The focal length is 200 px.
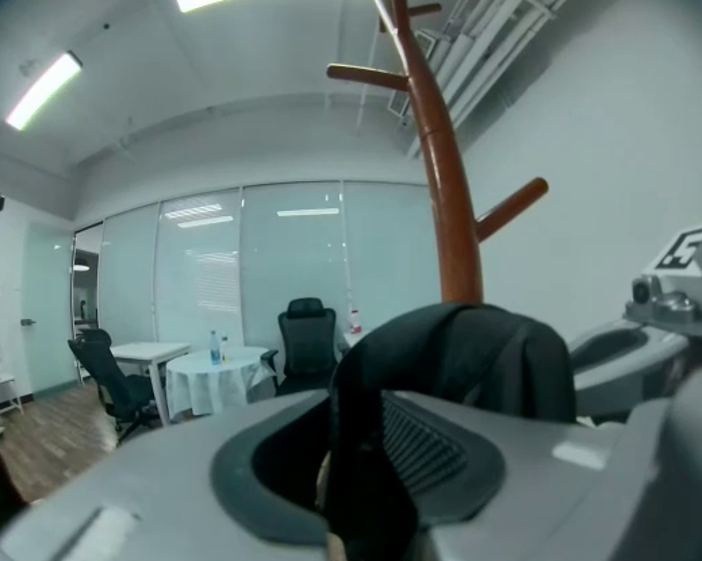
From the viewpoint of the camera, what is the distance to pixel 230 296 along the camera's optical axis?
1.89 metres

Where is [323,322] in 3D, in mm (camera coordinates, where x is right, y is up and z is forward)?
(-242, -371, 1784)

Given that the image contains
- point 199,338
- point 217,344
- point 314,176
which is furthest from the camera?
point 314,176

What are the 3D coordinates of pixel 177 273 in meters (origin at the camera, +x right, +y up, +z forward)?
(-1.861, 0.099, 1.846)

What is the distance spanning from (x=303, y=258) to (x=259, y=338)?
0.91 metres

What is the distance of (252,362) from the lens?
1249 mm

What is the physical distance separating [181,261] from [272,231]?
3.493 feet

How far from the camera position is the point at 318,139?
2.21 m

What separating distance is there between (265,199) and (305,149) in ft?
2.53

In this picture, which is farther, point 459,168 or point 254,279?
point 254,279

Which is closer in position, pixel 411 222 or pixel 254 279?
pixel 254 279

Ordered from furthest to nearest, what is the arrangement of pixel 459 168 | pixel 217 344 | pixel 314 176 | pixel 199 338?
pixel 314 176 → pixel 199 338 → pixel 217 344 → pixel 459 168

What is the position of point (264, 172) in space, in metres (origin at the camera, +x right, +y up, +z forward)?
(-0.970, 1.224, 2.091)

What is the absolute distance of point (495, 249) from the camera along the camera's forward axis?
1744 mm

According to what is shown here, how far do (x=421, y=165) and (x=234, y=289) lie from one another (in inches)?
102.04

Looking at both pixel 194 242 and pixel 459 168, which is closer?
pixel 459 168

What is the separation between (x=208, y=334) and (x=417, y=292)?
7.327 ft

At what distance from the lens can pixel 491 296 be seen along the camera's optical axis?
1.81 meters

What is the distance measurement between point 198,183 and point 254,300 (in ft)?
5.21

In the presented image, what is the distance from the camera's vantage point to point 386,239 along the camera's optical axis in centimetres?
216.7

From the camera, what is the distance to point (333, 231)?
6.889 feet

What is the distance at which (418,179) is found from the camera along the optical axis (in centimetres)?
231.1

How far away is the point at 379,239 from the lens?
2.16 meters
